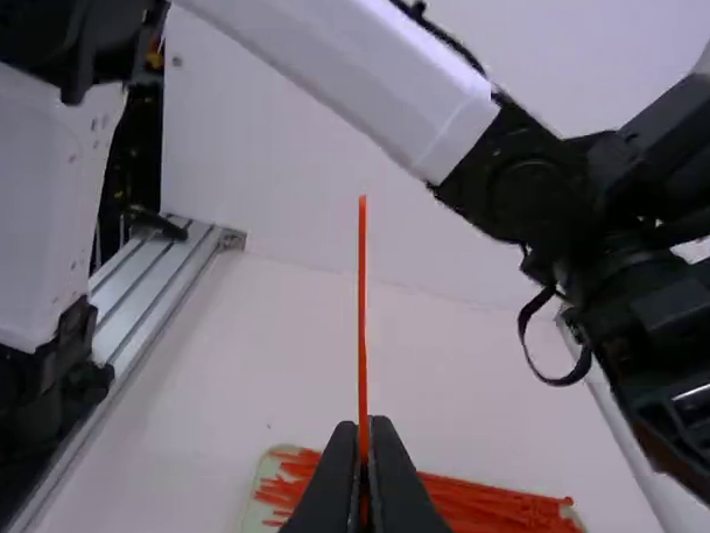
line length the surface at (380, 338) to the surface at (154, 486): 0.38 metres
the surface at (568, 51) distance to camera: 0.67 metres
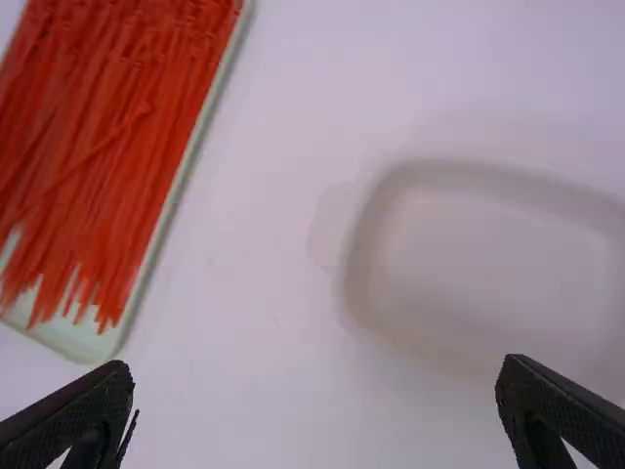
line length the white dish at (361, 273) to the surface at (173, 126): 0.21 metres
the white dish at (361, 273) distance to camera: 0.29 metres
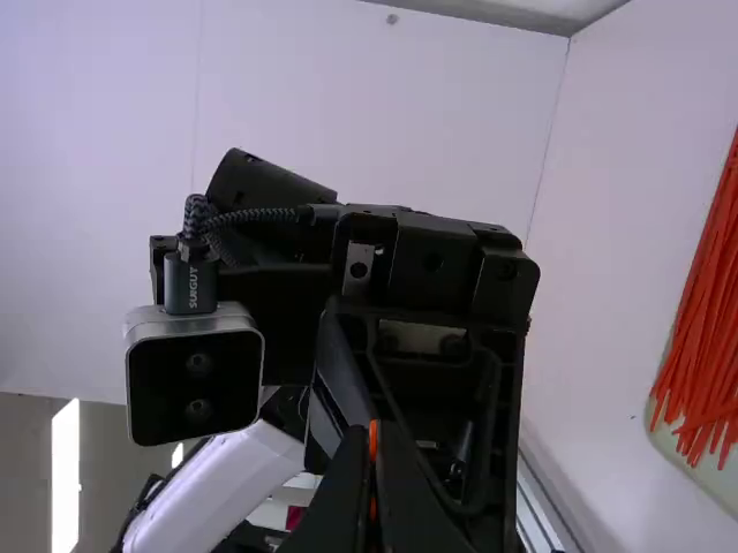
line length the surface at (495, 119) to the surface at (102, 143): 0.67 metres
the surface at (364, 199) distance to camera: 0.80 metres
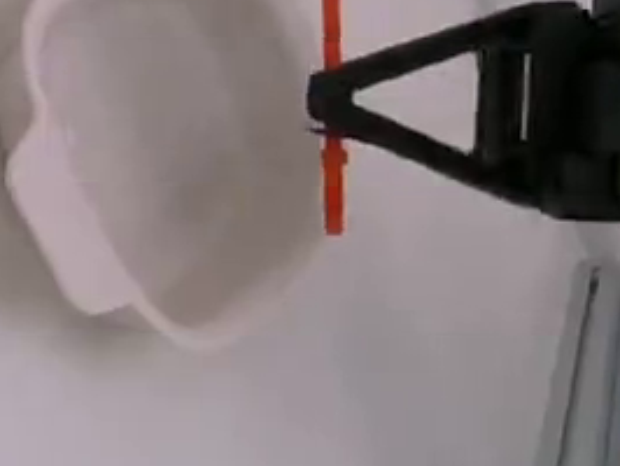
line length the surface at (292, 411) to the surface at (465, 425): 0.20 metres
the bowl at (168, 136) distance to camera: 0.39 metres
